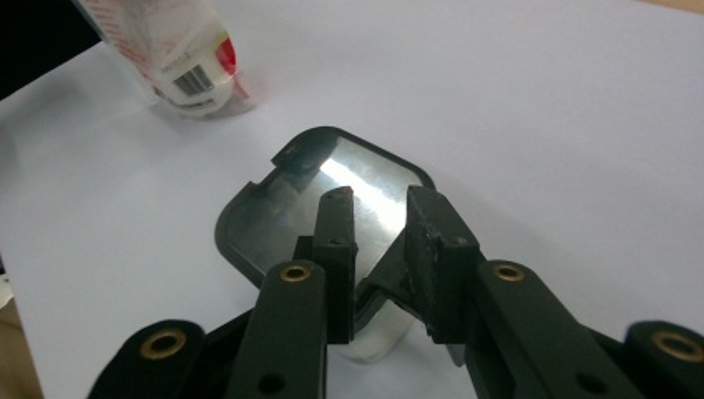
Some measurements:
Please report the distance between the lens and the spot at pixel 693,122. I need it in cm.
That's 22.2 centimeters.
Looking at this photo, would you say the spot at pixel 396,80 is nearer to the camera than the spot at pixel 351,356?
No
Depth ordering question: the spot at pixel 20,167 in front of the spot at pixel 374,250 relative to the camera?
No
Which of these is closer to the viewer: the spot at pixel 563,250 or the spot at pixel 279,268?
The closer one is the spot at pixel 279,268.
